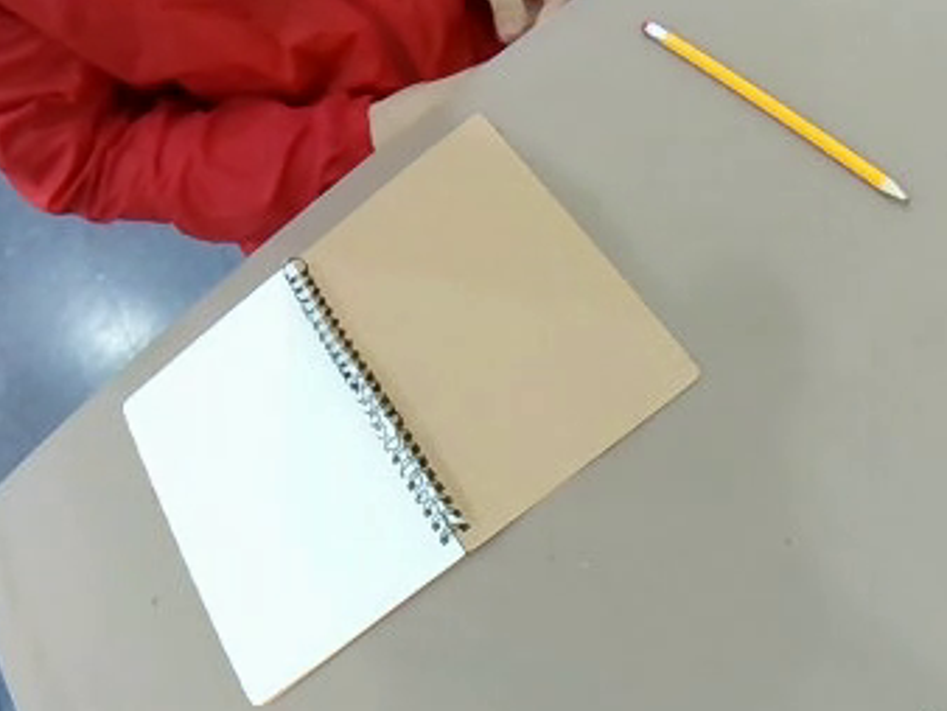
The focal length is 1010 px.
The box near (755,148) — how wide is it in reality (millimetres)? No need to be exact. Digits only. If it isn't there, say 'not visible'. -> not visible
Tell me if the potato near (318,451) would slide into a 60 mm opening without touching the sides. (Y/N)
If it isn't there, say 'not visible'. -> not visible
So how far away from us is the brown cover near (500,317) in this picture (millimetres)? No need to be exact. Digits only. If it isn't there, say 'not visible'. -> 512
